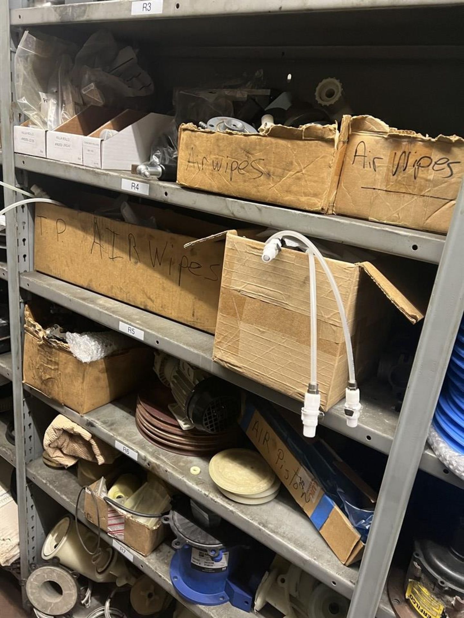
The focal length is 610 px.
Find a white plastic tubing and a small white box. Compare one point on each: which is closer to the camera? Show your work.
White plastic tubing: pixel (314, 389), depth ~ 100.7 cm
Small white box: pixel (124, 140), depth ~ 131.6 cm
Depths: 100.7 < 131.6
Closer: white plastic tubing
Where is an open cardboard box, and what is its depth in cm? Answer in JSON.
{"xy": [136, 260], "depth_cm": 135.8}
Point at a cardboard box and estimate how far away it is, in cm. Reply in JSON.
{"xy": [285, 317], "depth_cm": 106.5}
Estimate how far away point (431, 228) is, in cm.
96.8
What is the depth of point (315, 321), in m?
1.007
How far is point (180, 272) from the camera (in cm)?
129.9
